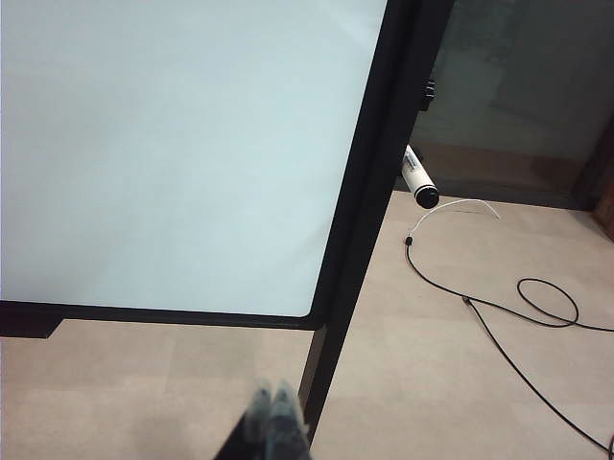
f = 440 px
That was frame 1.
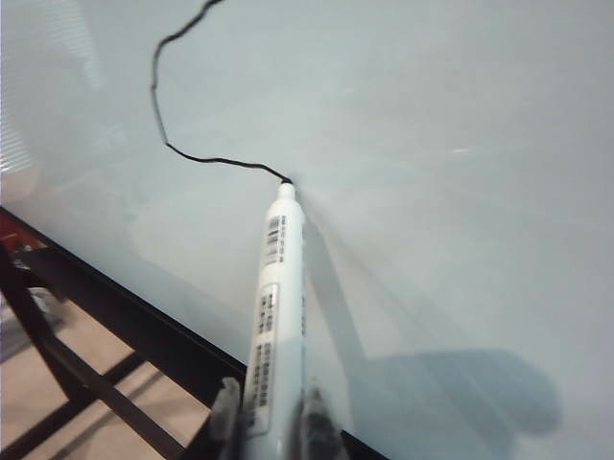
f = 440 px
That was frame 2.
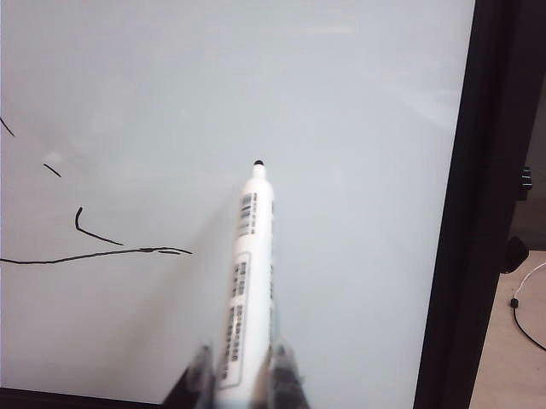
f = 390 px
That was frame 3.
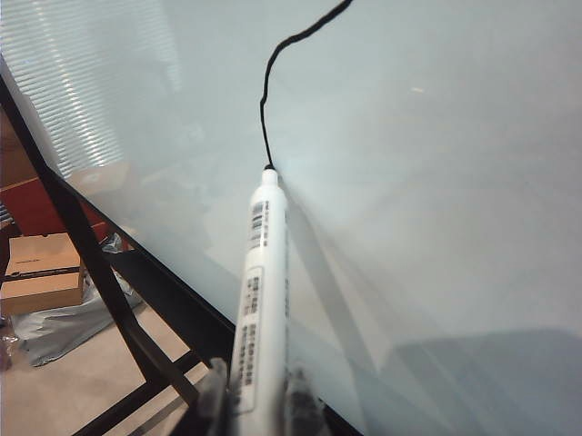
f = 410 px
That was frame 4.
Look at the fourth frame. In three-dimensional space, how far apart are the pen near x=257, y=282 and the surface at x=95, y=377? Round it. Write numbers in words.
One hundred thirty-seven centimetres.
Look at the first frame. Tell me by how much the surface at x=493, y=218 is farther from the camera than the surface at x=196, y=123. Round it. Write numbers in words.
One hundred ninety centimetres.
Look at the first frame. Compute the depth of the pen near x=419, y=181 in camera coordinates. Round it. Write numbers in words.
Thirty centimetres.
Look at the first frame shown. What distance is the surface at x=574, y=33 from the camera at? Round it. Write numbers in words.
One hundred ninety-one centimetres.
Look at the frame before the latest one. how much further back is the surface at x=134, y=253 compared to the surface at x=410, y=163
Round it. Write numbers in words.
Six centimetres.
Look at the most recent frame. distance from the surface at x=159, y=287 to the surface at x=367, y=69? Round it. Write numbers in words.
Thirty-seven centimetres.
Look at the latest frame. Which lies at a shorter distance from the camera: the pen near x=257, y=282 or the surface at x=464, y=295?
The pen near x=257, y=282.
